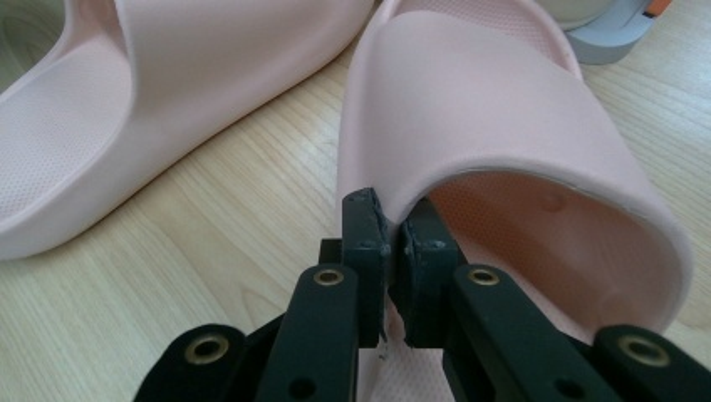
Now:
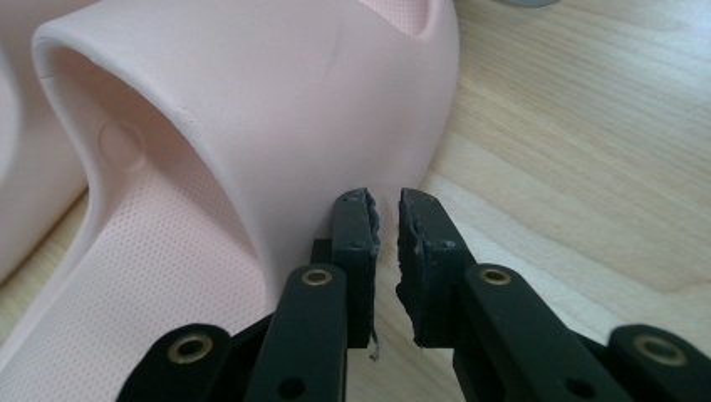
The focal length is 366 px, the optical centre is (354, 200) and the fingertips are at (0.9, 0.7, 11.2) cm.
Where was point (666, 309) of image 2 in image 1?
[687, 337]
